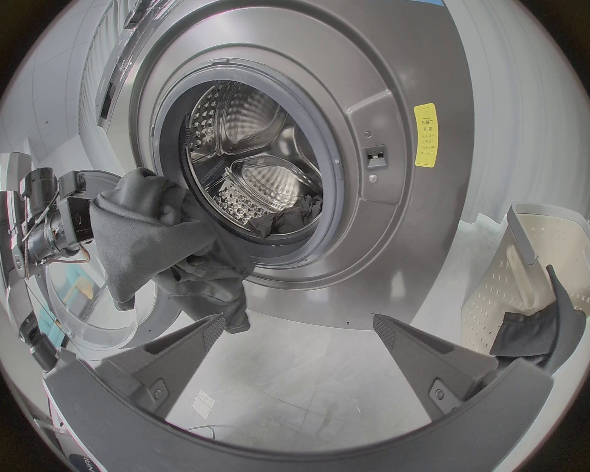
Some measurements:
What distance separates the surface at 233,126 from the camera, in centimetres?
43.1cm
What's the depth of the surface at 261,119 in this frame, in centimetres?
38.5cm
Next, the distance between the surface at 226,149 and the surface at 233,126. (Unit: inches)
3.3in
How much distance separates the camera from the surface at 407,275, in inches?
8.1in
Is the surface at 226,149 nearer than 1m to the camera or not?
yep
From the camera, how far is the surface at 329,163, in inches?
5.6in
